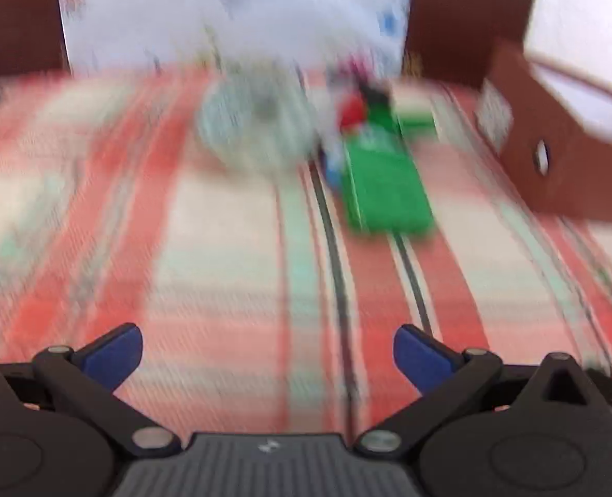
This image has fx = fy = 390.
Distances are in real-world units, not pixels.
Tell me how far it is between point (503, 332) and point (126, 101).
~0.382 meters.
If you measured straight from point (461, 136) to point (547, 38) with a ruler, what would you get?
~0.311 meters.
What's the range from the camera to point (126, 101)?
~0.341 meters.
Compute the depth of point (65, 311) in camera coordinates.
~0.168 meters.
